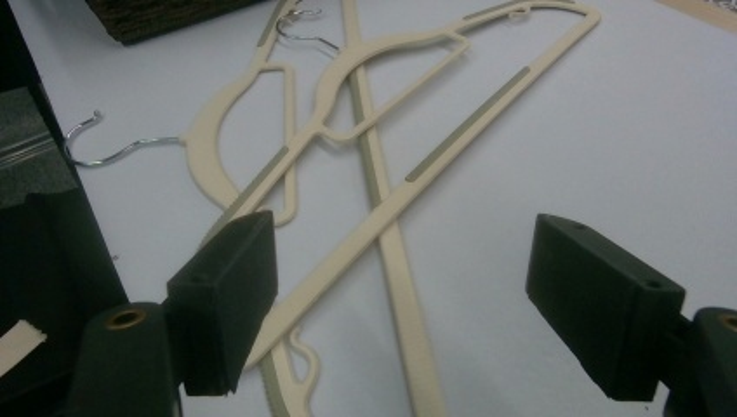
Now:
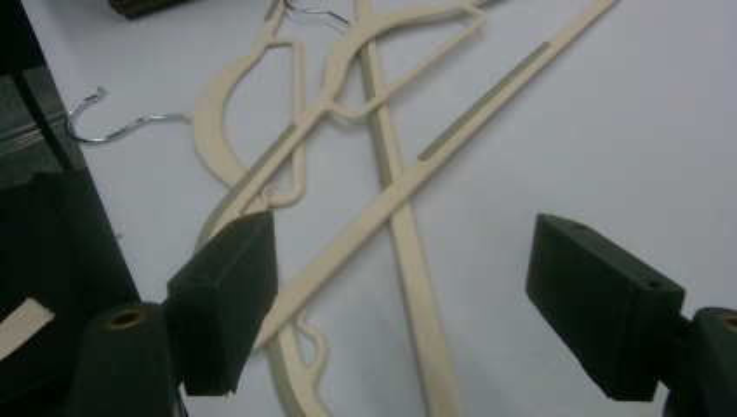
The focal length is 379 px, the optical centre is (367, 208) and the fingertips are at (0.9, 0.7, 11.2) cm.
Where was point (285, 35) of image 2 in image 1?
[278, 60]
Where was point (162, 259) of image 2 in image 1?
[158, 280]
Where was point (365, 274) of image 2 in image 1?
[355, 292]
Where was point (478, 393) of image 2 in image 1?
[466, 405]
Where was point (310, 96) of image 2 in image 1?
[301, 119]
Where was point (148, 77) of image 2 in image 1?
[144, 101]
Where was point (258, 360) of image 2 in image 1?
[251, 377]
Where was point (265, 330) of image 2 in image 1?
[260, 343]
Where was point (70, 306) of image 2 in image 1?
[62, 331]
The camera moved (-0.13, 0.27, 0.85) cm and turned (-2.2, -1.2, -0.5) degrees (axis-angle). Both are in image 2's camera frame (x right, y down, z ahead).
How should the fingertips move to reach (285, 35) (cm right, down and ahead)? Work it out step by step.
Match in image 1: (278, 60)
Lens distortion: small
Without the rotation = (278, 60) rotated by (2.2, 1.2, 0.5) degrees = (286, 43)
Parallax in y = 43 − 35 = 8 px, too small to triangulate
Depth by eye ≈ 29.5 cm
Right of the camera = (x − centre x) × depth ÷ focal length = (285 − 367) × 29.5 ÷ 379 = -6.4 cm
Down from the camera = (y − centre y) × depth ÷ focal length = (35 − 208) × 29.5 ÷ 379 = -13.5 cm
Offset = (right, down, depth) − fingertips = (-6.4, -13.5, 29.5) − (0.9, 0.7, 11.2) = (-7.3, -14.2, 18.3) cm
Between the fingers? no
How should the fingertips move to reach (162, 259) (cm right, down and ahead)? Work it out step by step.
Match in image 1: (158, 280)
Lens distortion: small
Without the rotation = (158, 280) rotated by (2.2, 1.2, 0.5) degrees = (169, 263)
Parallax in x = 169 − 162 = 7 px, too small to triangulate
Depth by eye ≈ 18.9 cm
Right of the camera = (x − centre x) × depth ÷ focal length = (162 − 367) × 18.9 ÷ 379 = -10.2 cm
Down from the camera = (y − centre y) × depth ÷ focal length = (259 − 208) × 18.9 ÷ 379 = 2.5 cm
Offset = (right, down, depth) − fingertips = (-10.2, 2.5, 18.9) − (0.9, 0.7, 11.2) = (-11.1, 1.8, 7.7) cm
Between the fingers? no
